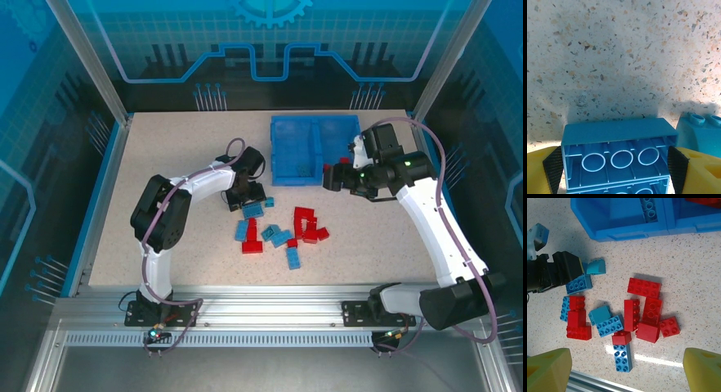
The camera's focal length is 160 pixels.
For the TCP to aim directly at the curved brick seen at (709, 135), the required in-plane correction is 5.9 centimetres right and 0.7 centimetres up.
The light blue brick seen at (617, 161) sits 8.8 centimetres from the camera.
